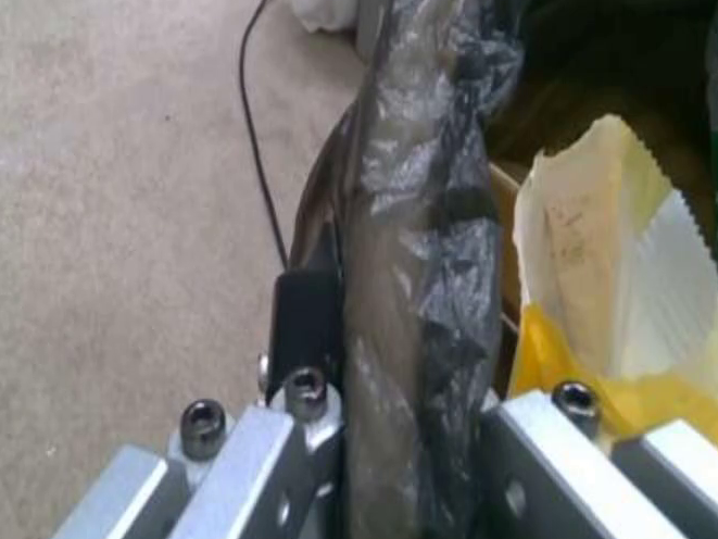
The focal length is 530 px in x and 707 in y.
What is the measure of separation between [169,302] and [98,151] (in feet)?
0.673

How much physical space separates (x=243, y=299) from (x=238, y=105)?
0.886ft

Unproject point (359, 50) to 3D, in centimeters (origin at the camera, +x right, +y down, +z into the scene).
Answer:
(-0.3, -27.0, 86.3)

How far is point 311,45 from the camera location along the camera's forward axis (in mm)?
864

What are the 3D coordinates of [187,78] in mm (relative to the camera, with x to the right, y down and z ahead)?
(-256, -212, 753)

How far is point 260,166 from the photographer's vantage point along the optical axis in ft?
2.262

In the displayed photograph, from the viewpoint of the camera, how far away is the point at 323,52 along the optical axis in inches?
33.58

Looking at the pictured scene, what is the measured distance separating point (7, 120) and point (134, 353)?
326mm

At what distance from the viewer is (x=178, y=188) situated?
2.096ft

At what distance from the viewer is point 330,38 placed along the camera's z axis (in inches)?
34.67

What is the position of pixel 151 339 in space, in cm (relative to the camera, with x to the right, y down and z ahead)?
(-21.4, 5.4, 52.7)

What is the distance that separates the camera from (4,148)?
23.75 inches

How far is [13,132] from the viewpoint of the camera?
2.029 feet

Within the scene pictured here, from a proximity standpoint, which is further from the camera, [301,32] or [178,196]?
[301,32]

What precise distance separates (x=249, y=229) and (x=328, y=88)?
0.257 m

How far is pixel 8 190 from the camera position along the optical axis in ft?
1.879

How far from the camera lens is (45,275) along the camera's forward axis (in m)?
0.530

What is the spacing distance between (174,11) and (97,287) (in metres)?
0.447

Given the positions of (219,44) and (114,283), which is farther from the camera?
(219,44)

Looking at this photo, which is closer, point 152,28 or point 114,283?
point 114,283

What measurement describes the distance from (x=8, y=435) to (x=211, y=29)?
0.567 metres
